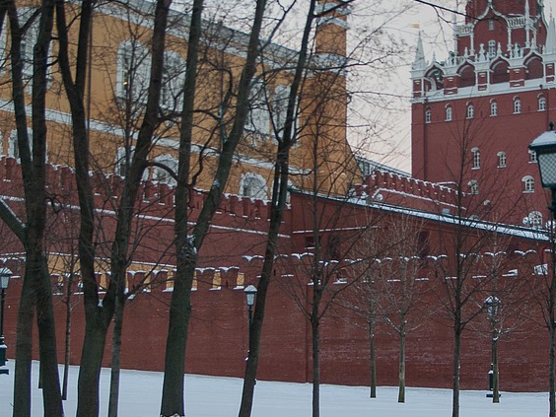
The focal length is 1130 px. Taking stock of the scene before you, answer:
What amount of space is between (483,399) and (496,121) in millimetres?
49980

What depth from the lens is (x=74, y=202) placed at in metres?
30.2

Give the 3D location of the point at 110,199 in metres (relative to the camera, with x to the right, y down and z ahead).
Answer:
(-2.11, -0.12, 14.58)

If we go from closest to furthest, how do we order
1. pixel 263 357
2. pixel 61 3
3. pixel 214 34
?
pixel 61 3
pixel 214 34
pixel 263 357

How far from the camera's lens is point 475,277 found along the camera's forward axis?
30973 millimetres

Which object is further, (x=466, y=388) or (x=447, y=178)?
(x=447, y=178)

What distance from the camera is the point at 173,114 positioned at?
15347mm

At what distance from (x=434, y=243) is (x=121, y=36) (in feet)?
51.6

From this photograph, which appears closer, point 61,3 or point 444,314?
point 61,3

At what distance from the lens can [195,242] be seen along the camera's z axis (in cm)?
1840

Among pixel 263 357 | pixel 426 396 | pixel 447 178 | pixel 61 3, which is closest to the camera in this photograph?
pixel 61 3

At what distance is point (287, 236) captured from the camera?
48.4 m

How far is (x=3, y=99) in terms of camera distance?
143 feet

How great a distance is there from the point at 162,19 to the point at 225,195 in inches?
1053

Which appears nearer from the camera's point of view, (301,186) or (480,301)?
(301,186)

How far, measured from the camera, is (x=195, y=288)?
37.4 meters

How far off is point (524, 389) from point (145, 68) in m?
14.3

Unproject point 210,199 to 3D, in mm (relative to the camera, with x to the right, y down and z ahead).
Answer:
(-1110, -153, 18942)

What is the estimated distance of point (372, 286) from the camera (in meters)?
33.0

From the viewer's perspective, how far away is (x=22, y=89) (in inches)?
629

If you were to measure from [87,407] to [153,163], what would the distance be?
3.41 m

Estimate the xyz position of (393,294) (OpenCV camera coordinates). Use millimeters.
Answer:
(3390, 2501, 33187)

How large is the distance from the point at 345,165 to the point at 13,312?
975 inches
